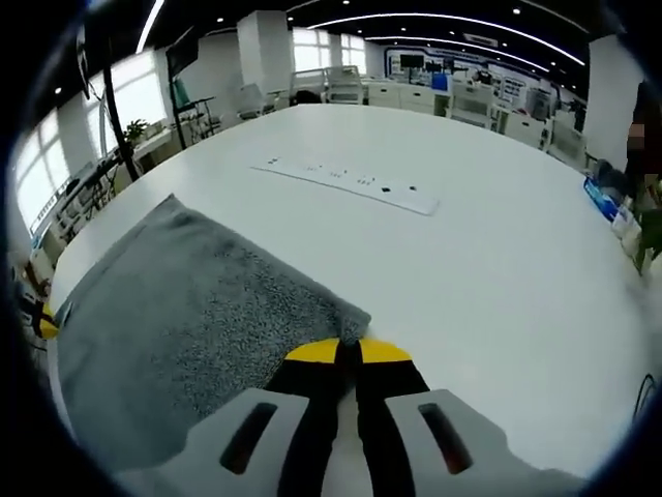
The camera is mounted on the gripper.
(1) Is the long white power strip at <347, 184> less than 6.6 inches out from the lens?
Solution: No.
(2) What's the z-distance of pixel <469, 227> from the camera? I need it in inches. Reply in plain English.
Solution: Along the camera's viewing axis, pixel <469, 227> is 7.6 inches out.
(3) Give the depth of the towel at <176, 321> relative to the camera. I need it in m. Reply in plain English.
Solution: The towel at <176, 321> appears at a camera distance of 0.119 metres.
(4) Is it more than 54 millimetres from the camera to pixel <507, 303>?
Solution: Yes.
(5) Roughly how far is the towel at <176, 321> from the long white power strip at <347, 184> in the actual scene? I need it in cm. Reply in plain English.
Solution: Between the towel at <176, 321> and the long white power strip at <347, 184>, the distance is 22.7 centimetres.
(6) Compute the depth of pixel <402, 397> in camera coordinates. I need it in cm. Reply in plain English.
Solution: Measured from the camera, pixel <402, 397> is 5.8 centimetres away.
